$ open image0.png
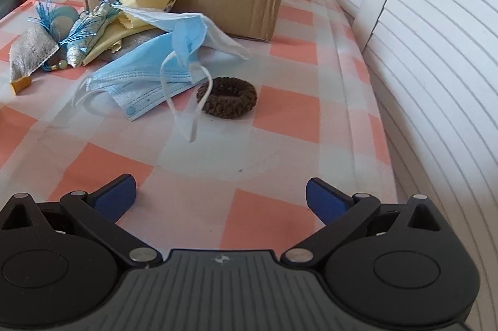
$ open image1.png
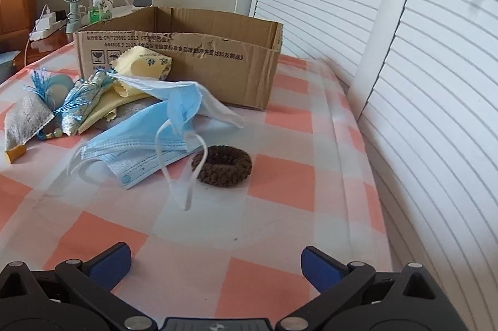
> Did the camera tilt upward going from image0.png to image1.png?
Yes.
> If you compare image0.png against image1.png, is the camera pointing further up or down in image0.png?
Down.
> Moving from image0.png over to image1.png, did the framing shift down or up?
Up.
